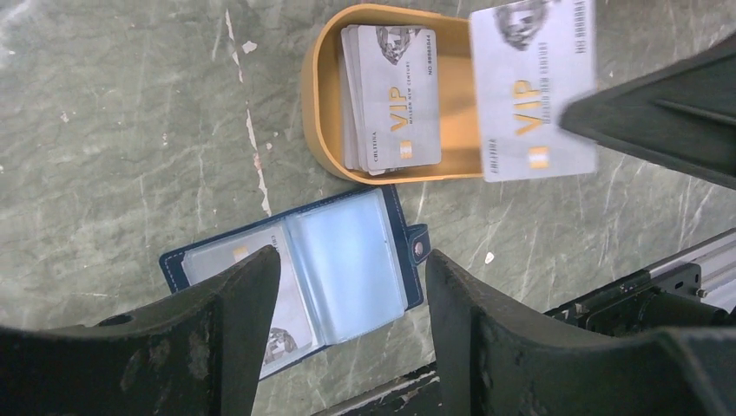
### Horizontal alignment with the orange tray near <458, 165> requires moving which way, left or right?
Right

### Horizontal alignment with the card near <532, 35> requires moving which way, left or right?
Right

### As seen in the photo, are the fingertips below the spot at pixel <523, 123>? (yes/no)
Yes

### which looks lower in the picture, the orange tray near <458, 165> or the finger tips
The finger tips

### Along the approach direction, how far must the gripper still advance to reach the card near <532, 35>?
9.7 centimeters

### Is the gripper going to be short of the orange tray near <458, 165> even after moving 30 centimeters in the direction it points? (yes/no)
No

